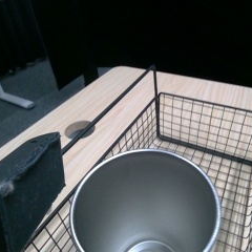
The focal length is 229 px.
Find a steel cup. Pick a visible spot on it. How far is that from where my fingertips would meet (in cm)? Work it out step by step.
Where the fingertips would meet: at (167, 141), depth ≈ 11.4 cm
Steel cup: at (146, 202), depth ≈ 18.7 cm
Ahead = object depth − fingertip depth = 18.7 − 11.4 = 7.3 cm
Right of the fingertips ≈ -1.1 cm
Down from the fingertips ≈ 5.5 cm
Total distance = √(ahead² + right² + down²) = √(7.3² + (-1.1)² + 5.5²) = 9.2 cm
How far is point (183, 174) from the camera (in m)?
0.161
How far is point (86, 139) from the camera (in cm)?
35.8
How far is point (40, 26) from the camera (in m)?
1.276
